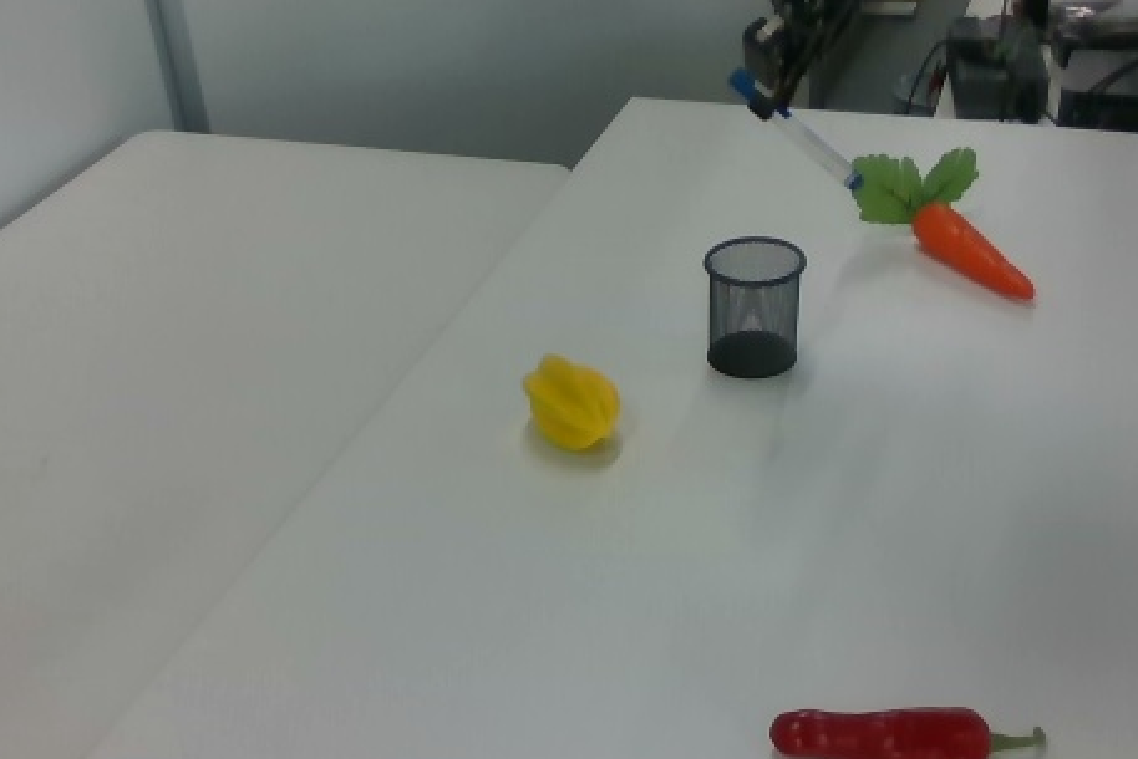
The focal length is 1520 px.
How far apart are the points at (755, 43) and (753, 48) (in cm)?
1.1
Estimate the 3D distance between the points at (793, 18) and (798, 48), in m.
0.038
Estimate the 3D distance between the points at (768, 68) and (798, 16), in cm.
4.5
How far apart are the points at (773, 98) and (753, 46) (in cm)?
7.5
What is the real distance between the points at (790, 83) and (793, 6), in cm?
9.8
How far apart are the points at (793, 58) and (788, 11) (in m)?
0.047
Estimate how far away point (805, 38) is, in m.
1.165
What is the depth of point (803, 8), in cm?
113.5
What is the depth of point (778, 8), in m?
1.143
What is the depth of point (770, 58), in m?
1.151
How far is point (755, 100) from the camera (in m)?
1.228
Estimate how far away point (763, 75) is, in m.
1.187
